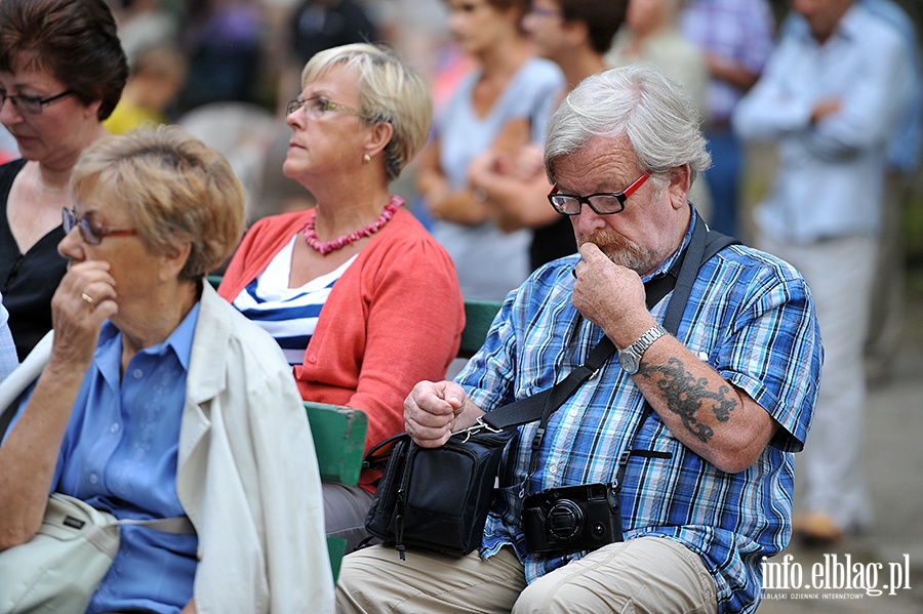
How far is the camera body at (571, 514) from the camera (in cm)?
567.2
